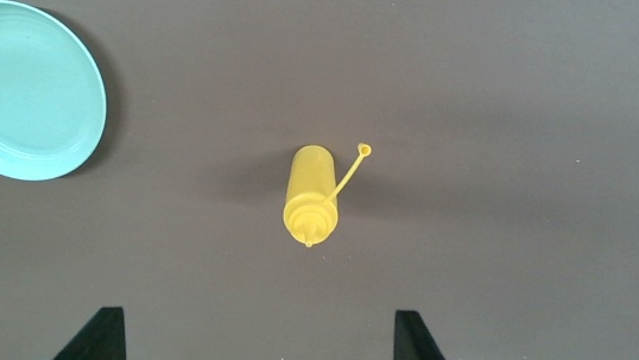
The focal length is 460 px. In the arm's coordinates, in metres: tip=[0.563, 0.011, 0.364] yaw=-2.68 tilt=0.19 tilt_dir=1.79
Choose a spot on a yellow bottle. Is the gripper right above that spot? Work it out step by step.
Yellow bottle: pixel (310, 213)
Going straight down, the gripper lands at: (296, 107)
Gap right in the picture: about 0.016 m
Gap up in the picture: about -0.057 m
Picture right, in the arm's axes = (cos(yaw), sin(yaw)) = (cos(-2.68), sin(-2.68)) = (-0.895, -0.445)
Picture up, in the arm's axes = (-sin(yaw), cos(yaw)) = (0.445, -0.895)
Move = gap right * picture right + gap up * picture up = 0.016 * (-0.895, -0.445) + (-0.057) * (0.445, -0.895) = (-0.040, 0.044) m
Goal = tip + move = (0.563, 0.011) + (-0.040, 0.044) = (0.523, 0.055) m
Distance to move = sqrt((-0.040)^2 + 0.044^2) = 0.059 m
Lined up (within 0.02 m)? 0.059 >= 0.02, so no
